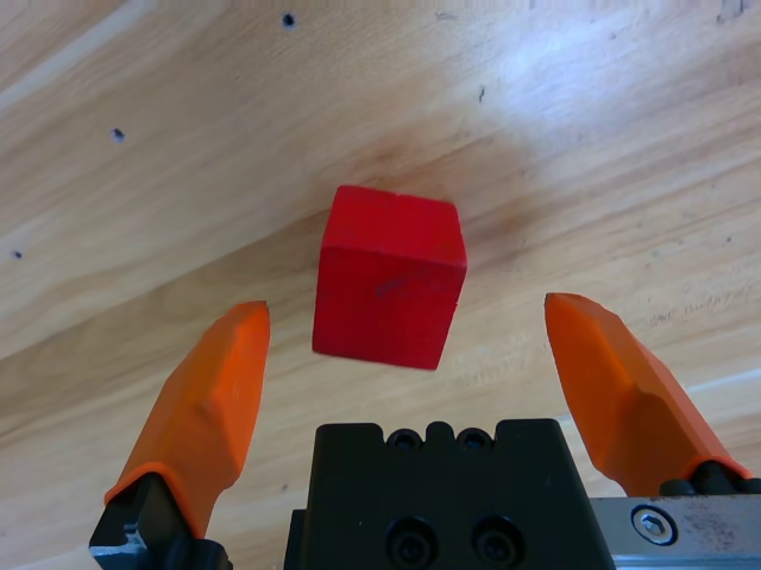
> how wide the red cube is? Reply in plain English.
Close to 1.5 inches.
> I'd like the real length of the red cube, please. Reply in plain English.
It's about 2.1 inches long.
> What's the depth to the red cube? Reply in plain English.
I'd estimate 5.0 inches.
